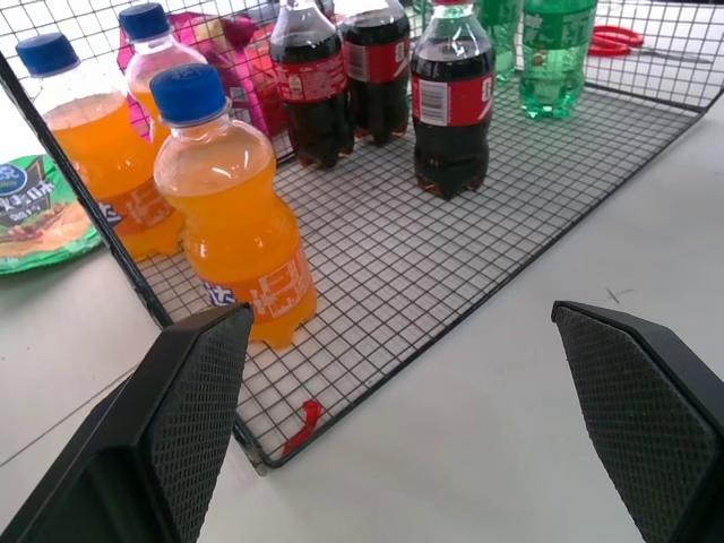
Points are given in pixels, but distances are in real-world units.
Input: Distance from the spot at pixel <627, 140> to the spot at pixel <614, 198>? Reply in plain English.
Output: Roughly 0.095 metres in a straight line.
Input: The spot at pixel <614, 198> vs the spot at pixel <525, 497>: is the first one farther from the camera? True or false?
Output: true
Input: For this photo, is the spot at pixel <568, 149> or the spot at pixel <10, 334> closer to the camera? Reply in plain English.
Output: The spot at pixel <10, 334> sits closer.
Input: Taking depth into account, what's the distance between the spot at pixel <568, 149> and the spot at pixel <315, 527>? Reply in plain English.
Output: ~0.371 metres
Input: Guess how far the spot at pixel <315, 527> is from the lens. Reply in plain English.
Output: Close to 0.200 metres.
